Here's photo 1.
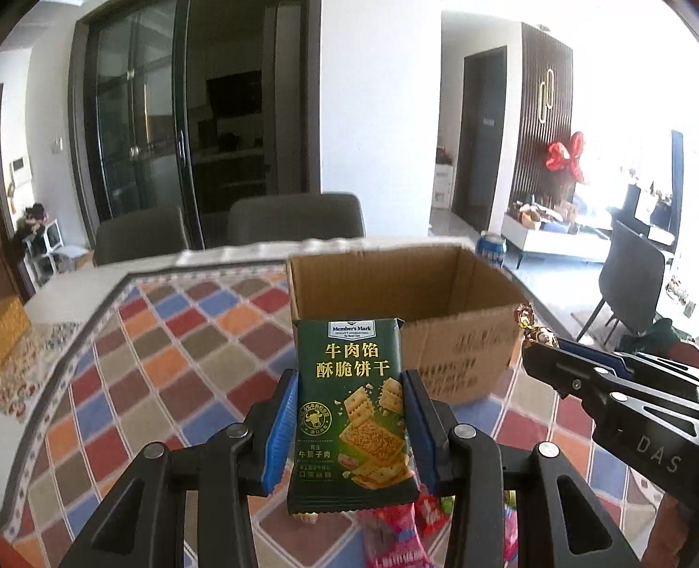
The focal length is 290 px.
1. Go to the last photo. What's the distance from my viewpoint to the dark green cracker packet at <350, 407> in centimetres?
Around 10.6 cm.
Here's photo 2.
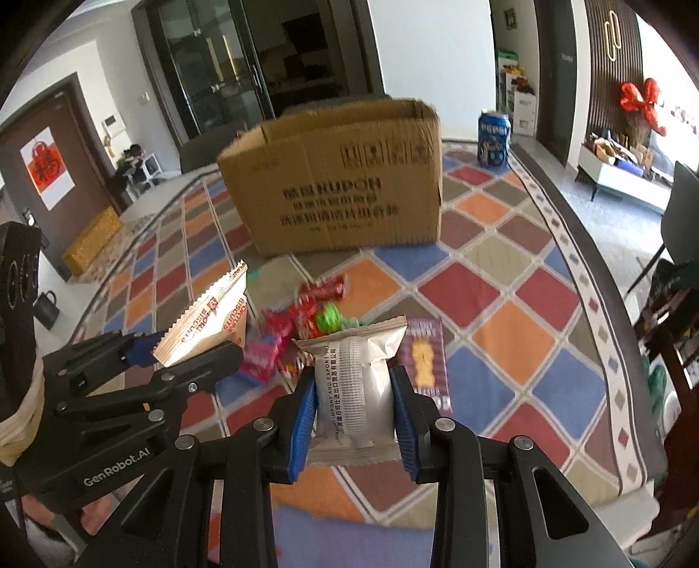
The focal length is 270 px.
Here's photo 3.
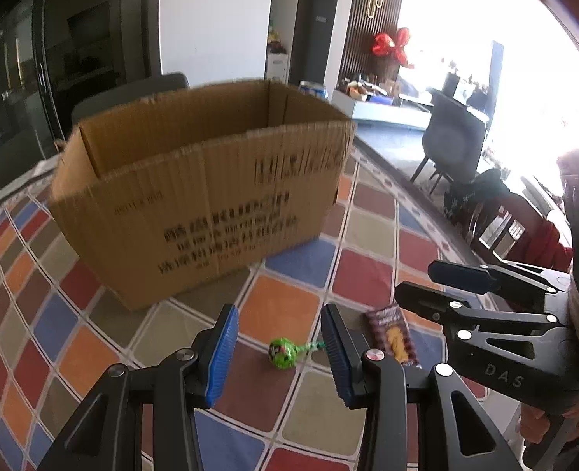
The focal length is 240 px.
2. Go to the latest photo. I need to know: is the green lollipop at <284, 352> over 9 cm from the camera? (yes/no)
Yes.
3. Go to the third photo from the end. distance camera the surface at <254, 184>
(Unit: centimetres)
Approximately 306.7 cm.
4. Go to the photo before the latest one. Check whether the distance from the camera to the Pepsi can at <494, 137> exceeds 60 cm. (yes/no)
No.
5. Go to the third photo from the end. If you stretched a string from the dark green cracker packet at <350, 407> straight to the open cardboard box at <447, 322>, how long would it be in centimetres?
~14.1 cm
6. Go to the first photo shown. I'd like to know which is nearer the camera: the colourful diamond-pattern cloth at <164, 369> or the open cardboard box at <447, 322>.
The nearer one is the open cardboard box.
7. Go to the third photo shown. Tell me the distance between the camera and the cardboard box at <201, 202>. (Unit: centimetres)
15.0 cm from the camera.
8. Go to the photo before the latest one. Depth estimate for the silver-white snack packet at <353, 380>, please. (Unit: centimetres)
It's 9.7 cm away.
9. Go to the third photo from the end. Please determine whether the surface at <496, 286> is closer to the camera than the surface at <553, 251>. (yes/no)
Yes.
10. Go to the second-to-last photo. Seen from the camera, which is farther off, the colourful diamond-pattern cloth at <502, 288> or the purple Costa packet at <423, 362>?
I'd go with the colourful diamond-pattern cloth.
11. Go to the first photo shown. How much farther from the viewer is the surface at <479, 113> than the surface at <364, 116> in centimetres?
Just about 162.8 cm.
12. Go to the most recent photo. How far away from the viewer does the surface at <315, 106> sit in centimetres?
Roughly 21.1 cm.
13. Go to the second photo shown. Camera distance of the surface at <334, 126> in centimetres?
Looks like 33.4 cm.
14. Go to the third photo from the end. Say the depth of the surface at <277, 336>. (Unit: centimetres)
The surface at <277, 336> sits about 43.0 cm away.
